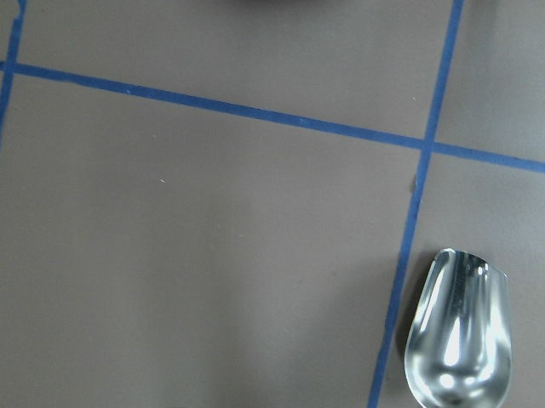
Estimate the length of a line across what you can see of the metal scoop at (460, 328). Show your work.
True size ≈ 9.1 cm
Opposite edges: (410, 328), (509, 328)
Size in the image = 509 - 410 = 99 px
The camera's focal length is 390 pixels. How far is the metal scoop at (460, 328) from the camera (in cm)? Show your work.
Depth = focal length * true size / size in the image = 390 * 9.1 / 99 = 35.8 cm
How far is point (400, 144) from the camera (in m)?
0.373
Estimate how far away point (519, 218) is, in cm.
37.9
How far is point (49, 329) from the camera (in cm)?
37.6
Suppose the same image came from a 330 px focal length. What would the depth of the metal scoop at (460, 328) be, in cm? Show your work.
Depth = focal length * true size / size in the image = 330 * 9.1 / 99 = 30.3 cm
